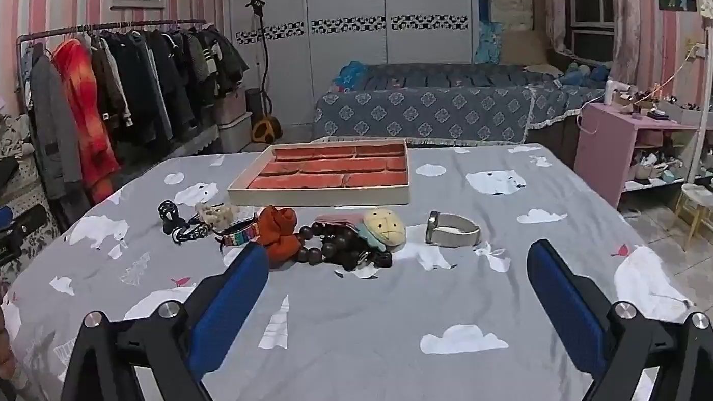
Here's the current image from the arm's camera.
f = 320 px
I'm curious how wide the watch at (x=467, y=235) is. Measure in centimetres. About 7.2 cm, judging by the image.
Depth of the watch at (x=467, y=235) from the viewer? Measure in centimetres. Its depth is about 39.2 cm.
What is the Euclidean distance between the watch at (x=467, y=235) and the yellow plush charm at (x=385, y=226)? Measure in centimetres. Looks like 10.7 cm.
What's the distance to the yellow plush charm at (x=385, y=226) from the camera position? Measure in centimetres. About 39.4 cm from the camera.
